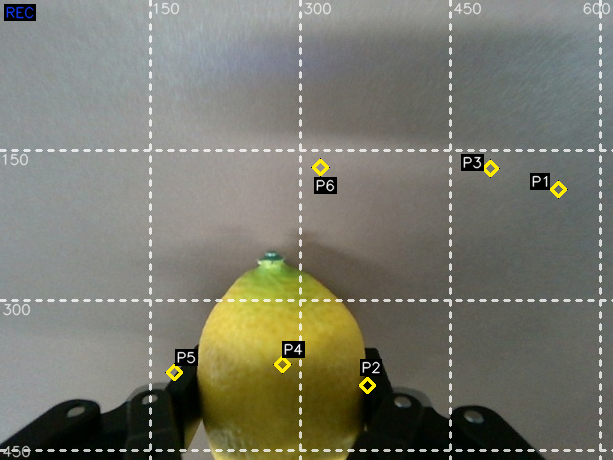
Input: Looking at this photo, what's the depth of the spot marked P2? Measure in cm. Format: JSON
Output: {"estimate_cm": 13.1}
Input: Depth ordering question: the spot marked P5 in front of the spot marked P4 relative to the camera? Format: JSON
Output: {"estimate": false}
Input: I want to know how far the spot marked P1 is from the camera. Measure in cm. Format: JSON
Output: {"estimate_cm": 13.5}
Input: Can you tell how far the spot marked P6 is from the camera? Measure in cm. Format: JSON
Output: {"estimate_cm": 13.8}
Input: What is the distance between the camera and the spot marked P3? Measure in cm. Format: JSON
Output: {"estimate_cm": 13.3}
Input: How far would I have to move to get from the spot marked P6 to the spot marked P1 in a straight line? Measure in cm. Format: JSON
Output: {"estimate_cm": 8.8}
